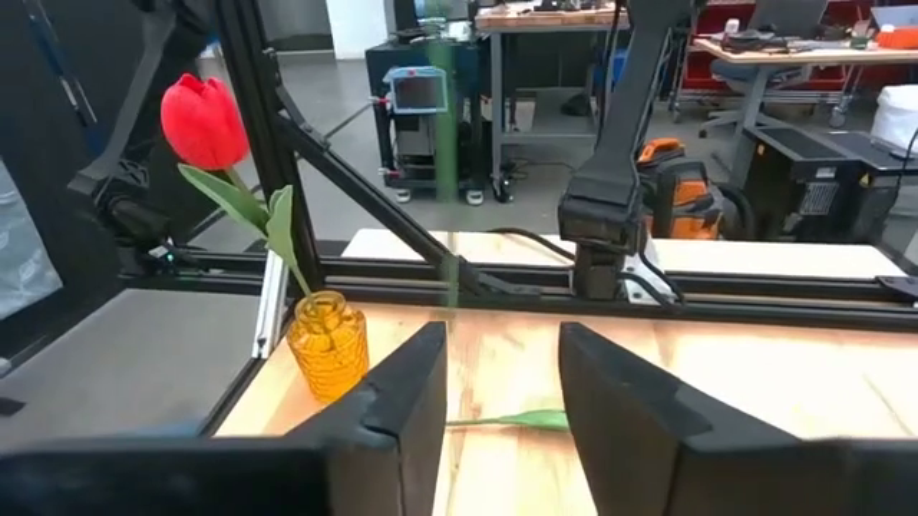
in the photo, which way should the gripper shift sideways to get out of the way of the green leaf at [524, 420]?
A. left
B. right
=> A. left
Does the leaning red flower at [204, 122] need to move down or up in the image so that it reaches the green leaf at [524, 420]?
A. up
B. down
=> B. down
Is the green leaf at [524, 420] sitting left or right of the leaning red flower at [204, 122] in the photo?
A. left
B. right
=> B. right
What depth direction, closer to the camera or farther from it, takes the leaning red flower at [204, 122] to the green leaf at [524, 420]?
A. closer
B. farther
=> B. farther
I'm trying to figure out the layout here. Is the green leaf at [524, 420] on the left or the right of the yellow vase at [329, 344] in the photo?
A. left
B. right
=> B. right
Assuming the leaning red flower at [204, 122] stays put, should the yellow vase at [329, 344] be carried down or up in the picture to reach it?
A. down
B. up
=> B. up
